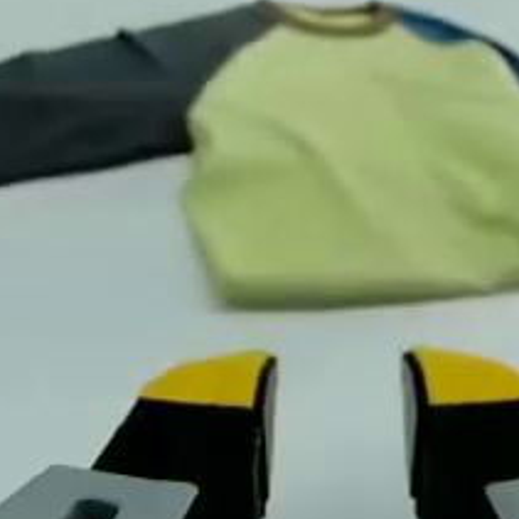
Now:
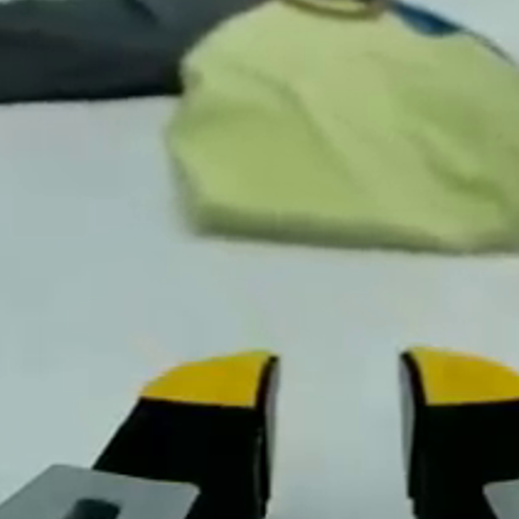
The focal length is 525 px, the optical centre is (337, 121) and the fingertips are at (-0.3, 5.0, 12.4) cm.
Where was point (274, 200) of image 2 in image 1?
[297, 264]
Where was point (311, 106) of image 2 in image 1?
[324, 150]
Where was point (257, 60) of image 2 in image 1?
[265, 105]
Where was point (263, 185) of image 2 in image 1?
[284, 248]
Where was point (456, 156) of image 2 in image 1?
[476, 191]
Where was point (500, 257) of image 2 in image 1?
out of view
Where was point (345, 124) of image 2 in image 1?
[361, 168]
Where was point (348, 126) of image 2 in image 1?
[364, 170]
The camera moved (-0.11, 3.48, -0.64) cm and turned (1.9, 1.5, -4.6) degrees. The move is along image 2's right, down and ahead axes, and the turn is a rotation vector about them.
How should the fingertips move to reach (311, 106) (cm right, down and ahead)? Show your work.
Match in image 1: (324, 150)
Lens distortion: small
Without the rotation = (324, 150) rotated by (-1.9, -1.5, 4.6) degrees = (307, 166)
Shift in y = 166 − 106 = 60 px
Pixels from centre = 166 − 121 = 45 px
Depth = (focal length × move down − pixels from centre × move ahead) ÷ shift = (525 × 3.48 − 45 × (-0.64)) ÷ 60 = (1827 − (-28.8)) ÷ 60 = 1855.8 ÷ 60 = 30.9 cm
Right of the camera = (x − centre x) × depth ÷ focal length = (311 − 337) × 30.9 ÷ 525 = -1.5 cm
Down from the camera = (y − centre y) × depth ÷ focal length = (106 − 121) × 30.9 ÷ 525 = -0.9 cm
Offset = (right, down, depth) − fingertips = (-1.5, -0.9, 30.9) − (-0.3, 5.0, 12.4) = (-1.2, -5.9, 18.5) cm
Between the fingers? no
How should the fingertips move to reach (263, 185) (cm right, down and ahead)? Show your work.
Match in image 1: (284, 248)
Lens distortion: small
Without the rotation = (284, 248) rotated by (-1.9, -1.5, 4.6) degrees = (259, 262)
Shift in y = 262 − 185 = 77 px
Pixels from centre = 262 − 121 = 141 px
Depth = (focal length × move down − pixels from centre × move ahead) ÷ shift = (525 × 3.48 − 141 × (-0.64)) ÷ 77 = (1827 − (-90.24)) ÷ 77 = 1917.24 ÷ 77 = 24.9 cm
Right of the camera = (x − centre x) × depth ÷ focal length = (263 − 337) × 24.9 ÷ 525 = -3.5 cm
Down from the camera = (y − centre y) × depth ÷ focal length = (185 − 121) × 24.9 ÷ 525 = 3.0 cm
Offset = (right, down, depth) − fingertips = (-3.5, 3.0, 24.9) − (-0.3, 5.0, 12.4) = (-3.2, -2.0, 12.5) cm
Between the fingers? no
